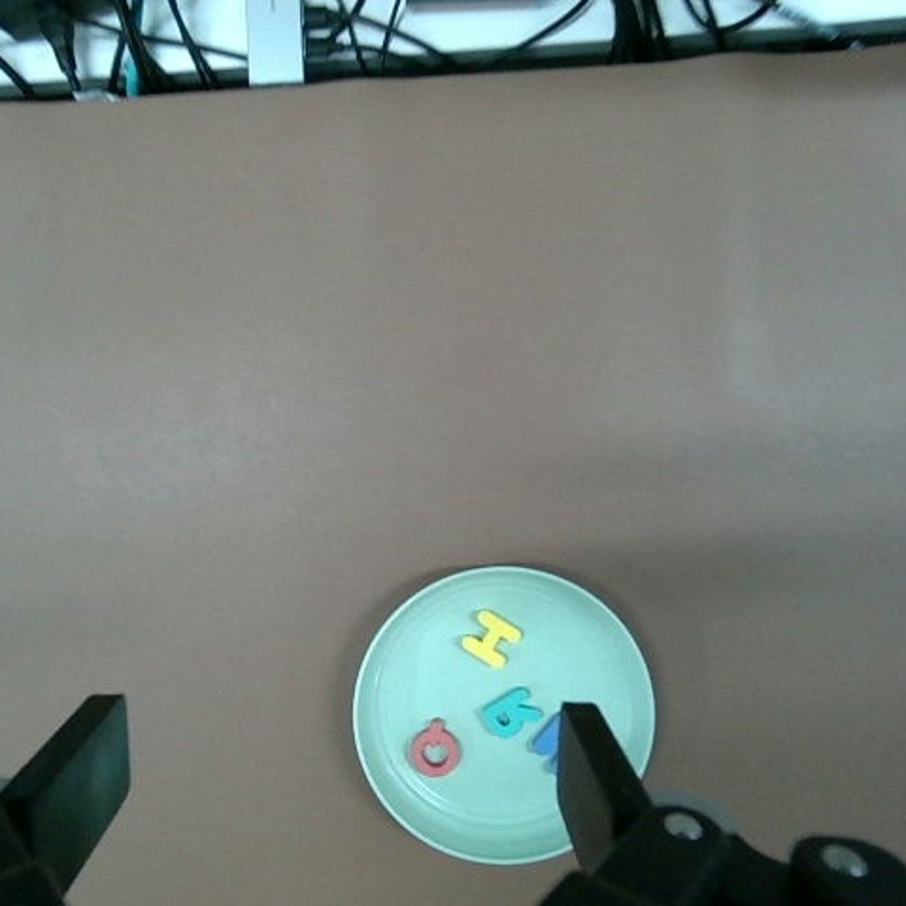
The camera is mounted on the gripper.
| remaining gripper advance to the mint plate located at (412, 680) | 33.3 cm |
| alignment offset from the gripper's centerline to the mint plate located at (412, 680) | 2.5 cm right, then 11.9 cm down |
